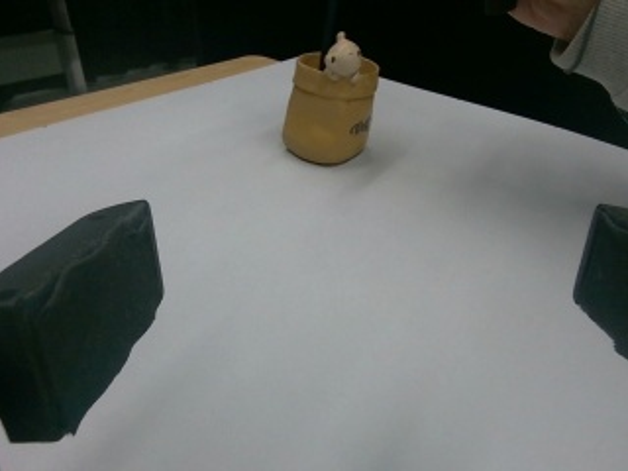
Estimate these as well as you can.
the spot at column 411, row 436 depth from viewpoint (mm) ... 184
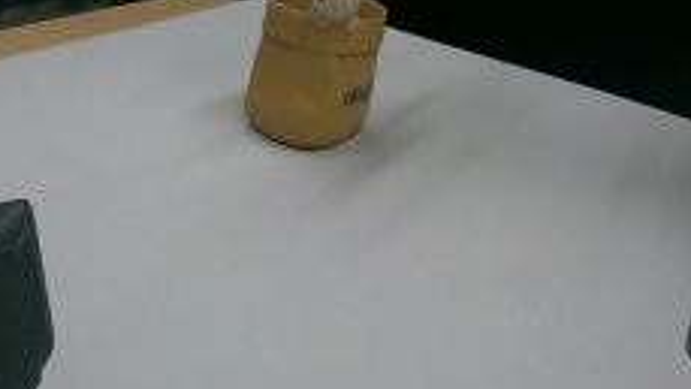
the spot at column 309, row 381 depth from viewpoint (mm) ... 241
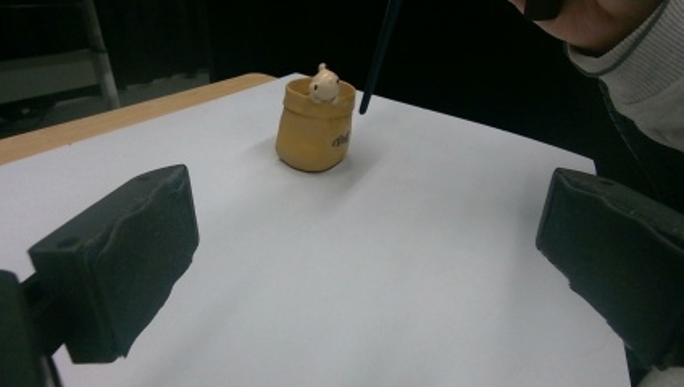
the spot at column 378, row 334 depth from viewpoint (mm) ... 217
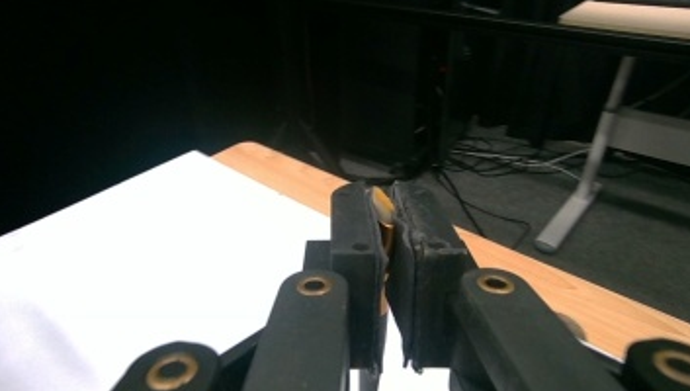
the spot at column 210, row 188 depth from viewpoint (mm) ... 580
